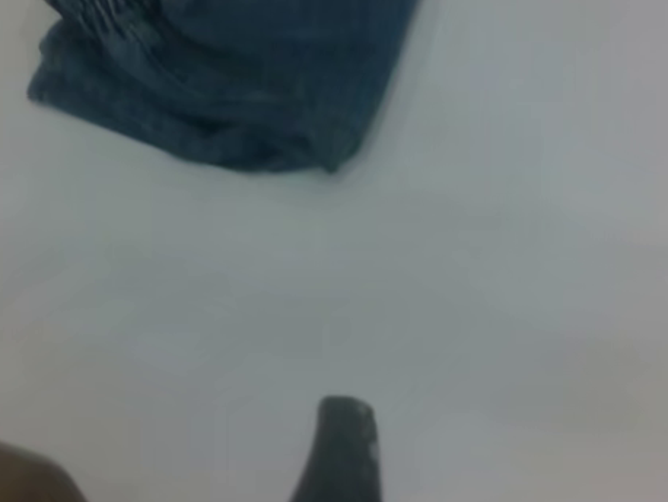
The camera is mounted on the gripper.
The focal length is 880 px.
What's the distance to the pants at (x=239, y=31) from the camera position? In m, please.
Roughly 0.622 meters

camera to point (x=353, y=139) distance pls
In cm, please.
Roughly 57.7 centimeters

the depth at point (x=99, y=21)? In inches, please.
Roughly 23.7 inches

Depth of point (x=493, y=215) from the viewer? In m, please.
Roughly 0.568 meters

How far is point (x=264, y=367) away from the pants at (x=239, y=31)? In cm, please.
Roughly 24.4 centimeters

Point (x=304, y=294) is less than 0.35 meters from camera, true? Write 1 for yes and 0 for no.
0

